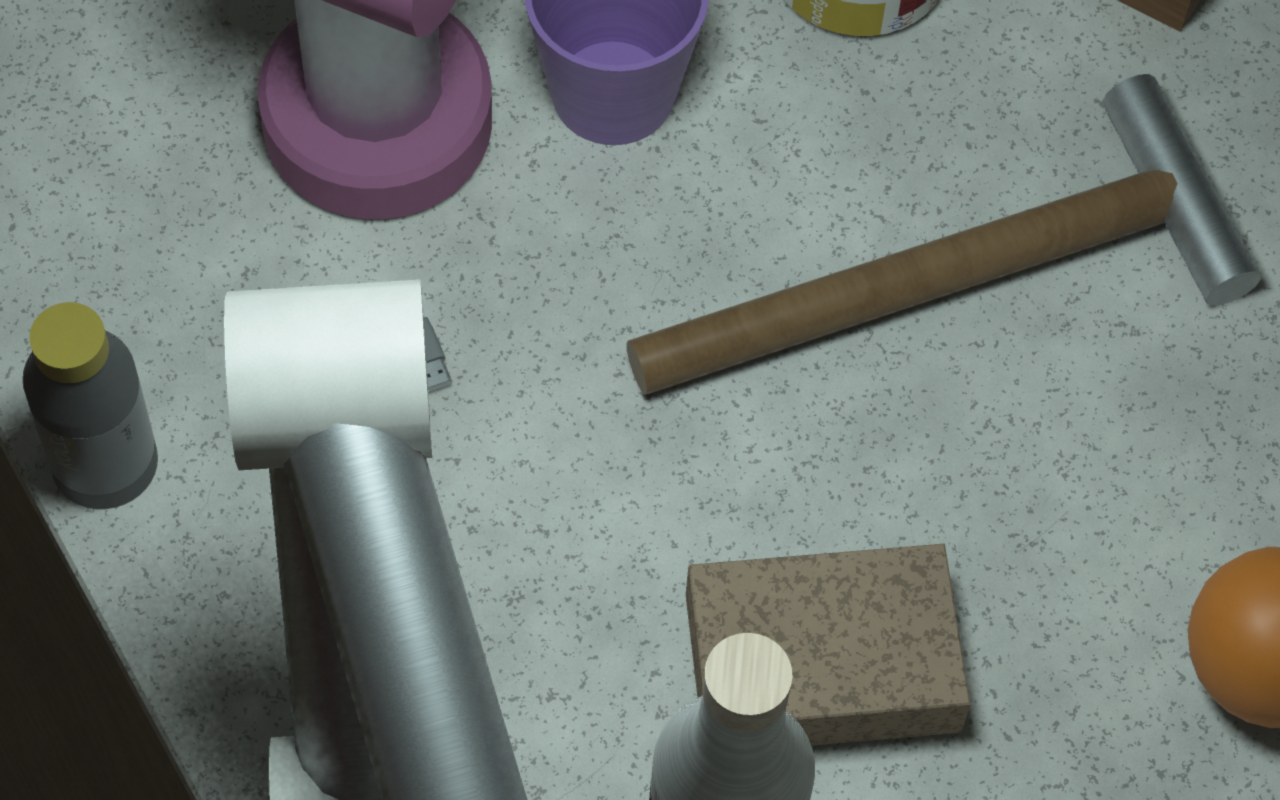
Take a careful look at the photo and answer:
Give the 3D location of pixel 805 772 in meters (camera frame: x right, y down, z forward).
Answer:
(0.060, 0.136, 1.130)

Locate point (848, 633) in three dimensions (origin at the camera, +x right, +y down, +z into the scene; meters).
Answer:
(0.086, 0.096, 1.279)

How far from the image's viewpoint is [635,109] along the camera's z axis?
138.5cm

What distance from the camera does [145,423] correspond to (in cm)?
130.3

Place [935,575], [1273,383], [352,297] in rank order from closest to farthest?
[352,297], [935,575], [1273,383]

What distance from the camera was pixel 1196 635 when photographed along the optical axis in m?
1.273

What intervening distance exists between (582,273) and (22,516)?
0.932 metres

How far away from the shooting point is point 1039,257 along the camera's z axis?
1382 millimetres

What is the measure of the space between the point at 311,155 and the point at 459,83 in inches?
2.96

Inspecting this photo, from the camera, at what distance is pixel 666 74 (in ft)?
4.474

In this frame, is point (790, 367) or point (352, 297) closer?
point (352, 297)

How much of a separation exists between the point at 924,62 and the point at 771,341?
0.578 ft

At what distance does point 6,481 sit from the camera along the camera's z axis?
7.301 ft

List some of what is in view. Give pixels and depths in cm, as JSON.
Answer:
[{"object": "bottle", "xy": [88, 408], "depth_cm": 125.5}, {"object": "hammer", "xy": [984, 253], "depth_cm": 137.3}]

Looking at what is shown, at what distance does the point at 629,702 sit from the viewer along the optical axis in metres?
1.299

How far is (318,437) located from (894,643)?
1.029 feet

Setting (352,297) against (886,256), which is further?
(886,256)

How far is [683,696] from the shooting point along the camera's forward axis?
1.301m
